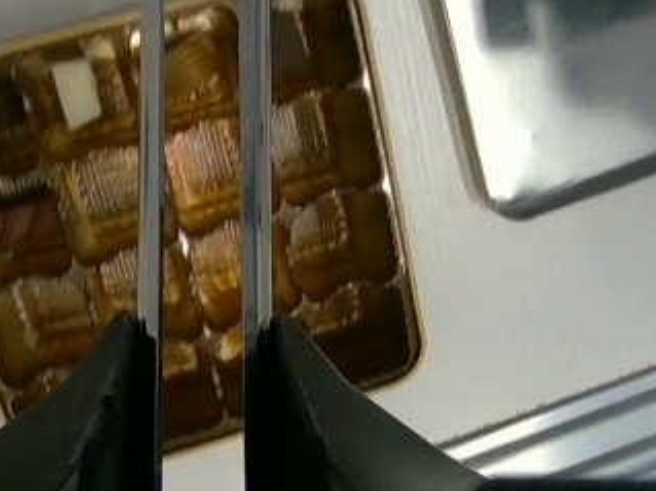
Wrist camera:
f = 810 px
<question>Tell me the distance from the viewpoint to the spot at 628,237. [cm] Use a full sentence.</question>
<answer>The depth of the spot at 628,237 is 44 cm.</answer>
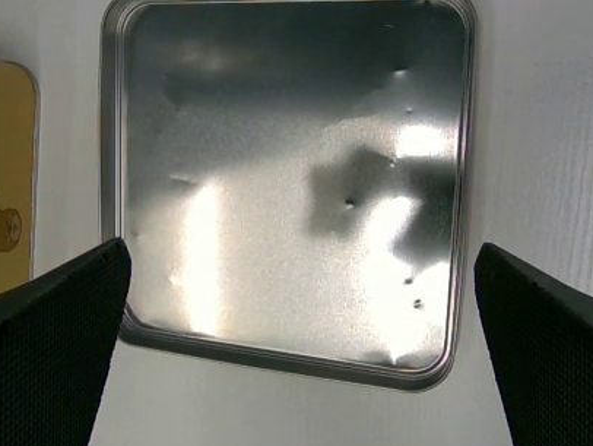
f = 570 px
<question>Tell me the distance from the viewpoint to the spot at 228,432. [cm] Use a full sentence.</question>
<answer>The depth of the spot at 228,432 is 31 cm.</answer>
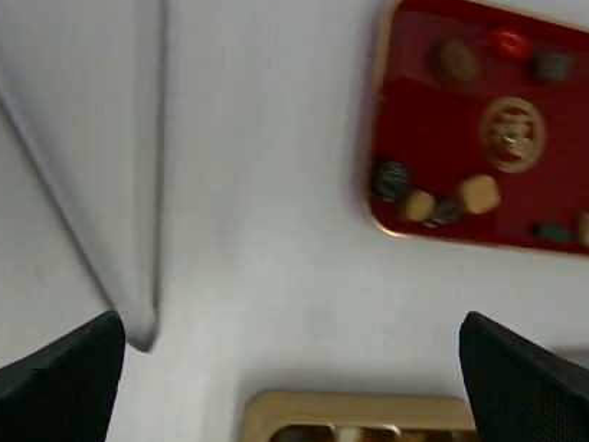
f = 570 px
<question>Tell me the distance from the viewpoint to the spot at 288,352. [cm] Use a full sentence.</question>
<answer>The depth of the spot at 288,352 is 39 cm.</answer>
